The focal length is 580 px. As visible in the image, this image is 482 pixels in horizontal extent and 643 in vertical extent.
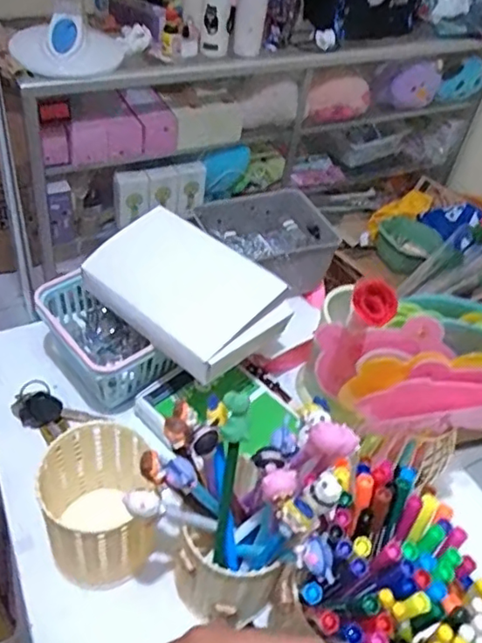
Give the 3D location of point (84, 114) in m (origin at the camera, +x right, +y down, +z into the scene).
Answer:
(-0.367, -0.487, 1.305)

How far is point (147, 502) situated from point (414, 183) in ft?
6.109

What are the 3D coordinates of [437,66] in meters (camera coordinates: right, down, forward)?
(0.566, -0.738, 1.622)

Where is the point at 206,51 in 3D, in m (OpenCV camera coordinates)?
(-0.083, -0.645, 1.321)

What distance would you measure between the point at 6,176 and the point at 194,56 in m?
0.793

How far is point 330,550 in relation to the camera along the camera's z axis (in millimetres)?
347

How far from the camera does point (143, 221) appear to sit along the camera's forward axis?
572mm

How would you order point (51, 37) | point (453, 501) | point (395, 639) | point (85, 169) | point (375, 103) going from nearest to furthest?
point (395, 639) < point (453, 501) < point (51, 37) < point (85, 169) < point (375, 103)

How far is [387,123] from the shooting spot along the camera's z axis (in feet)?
6.088

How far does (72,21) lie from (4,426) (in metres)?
1.018

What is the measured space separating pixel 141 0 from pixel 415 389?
4.544ft

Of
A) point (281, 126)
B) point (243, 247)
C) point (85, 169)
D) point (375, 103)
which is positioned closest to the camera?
point (243, 247)

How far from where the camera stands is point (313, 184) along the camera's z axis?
175.3 cm

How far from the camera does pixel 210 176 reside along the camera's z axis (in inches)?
62.37

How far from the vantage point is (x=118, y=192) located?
147.4 centimetres

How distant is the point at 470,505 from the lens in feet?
1.832

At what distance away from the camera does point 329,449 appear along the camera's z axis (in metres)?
0.355

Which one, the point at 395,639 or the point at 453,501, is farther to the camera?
the point at 453,501

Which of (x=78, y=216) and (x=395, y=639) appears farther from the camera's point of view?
(x=78, y=216)

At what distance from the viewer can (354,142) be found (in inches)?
73.58

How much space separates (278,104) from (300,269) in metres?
1.037

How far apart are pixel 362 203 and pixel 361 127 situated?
0.260 m
